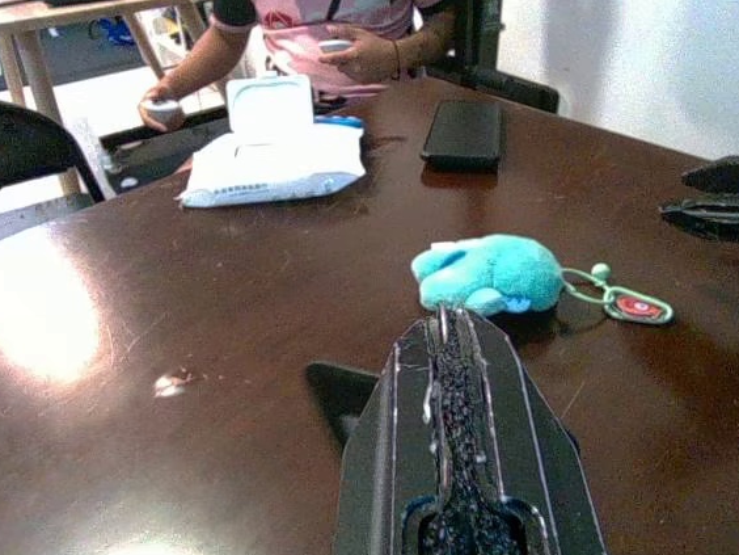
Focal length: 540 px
[INFO] point-to-point distance the spot at (474, 122)–the spot at (579, 377) (centimetres): 33.7
[INFO] measured depth of the spot at (510, 462) (centimetres): 6.7
[INFO] farther item, the spot at (181, 354) vs the spot at (389, 213): spot at (389, 213)
[INFO] Distance (the spot at (688, 347), the spot at (181, 354)) (centimetres): 31.7
